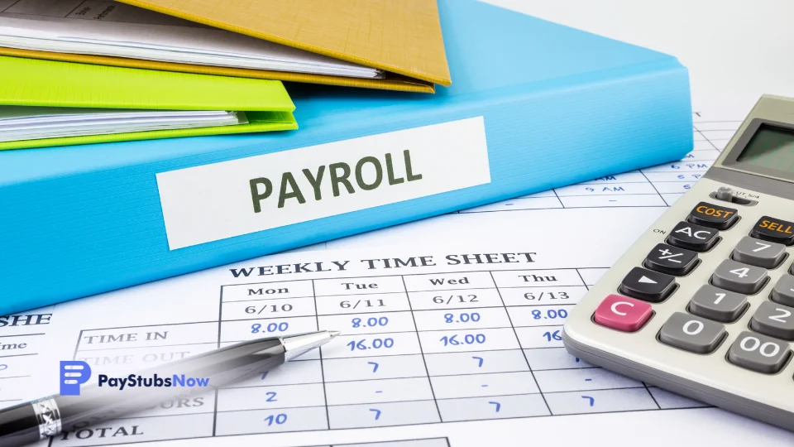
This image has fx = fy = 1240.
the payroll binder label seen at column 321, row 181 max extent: 0.093 meters
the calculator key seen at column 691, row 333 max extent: 0.015 meters
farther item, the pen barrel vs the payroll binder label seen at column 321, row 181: the payroll binder label
